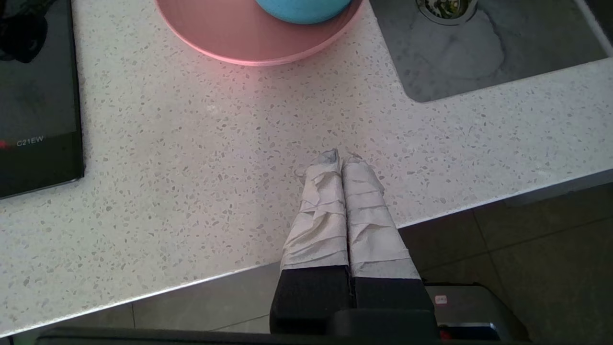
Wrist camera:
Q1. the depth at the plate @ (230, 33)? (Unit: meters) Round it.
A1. 0.30 meters

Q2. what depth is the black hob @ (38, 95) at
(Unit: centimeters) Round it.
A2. 28 centimeters

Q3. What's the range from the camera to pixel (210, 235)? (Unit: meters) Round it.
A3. 0.25 meters

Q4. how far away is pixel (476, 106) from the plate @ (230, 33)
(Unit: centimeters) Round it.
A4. 24 centimeters

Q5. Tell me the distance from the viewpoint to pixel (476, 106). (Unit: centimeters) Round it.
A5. 28 centimeters

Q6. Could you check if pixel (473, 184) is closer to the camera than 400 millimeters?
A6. yes

